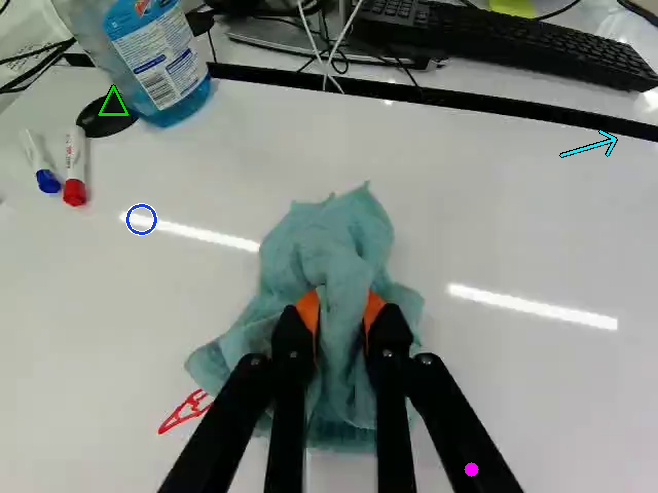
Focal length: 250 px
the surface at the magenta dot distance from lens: 0.081 m.
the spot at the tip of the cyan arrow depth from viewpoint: 0.291 m.
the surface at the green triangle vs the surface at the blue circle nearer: The surface at the blue circle.
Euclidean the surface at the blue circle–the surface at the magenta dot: 0.316 m.
